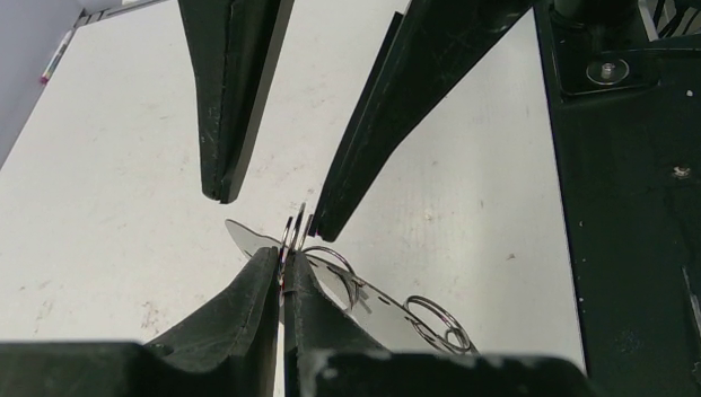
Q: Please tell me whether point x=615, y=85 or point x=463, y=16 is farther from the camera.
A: Point x=615, y=85
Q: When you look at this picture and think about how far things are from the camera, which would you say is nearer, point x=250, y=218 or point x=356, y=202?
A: Point x=356, y=202
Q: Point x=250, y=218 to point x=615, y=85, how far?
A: 332 millimetres
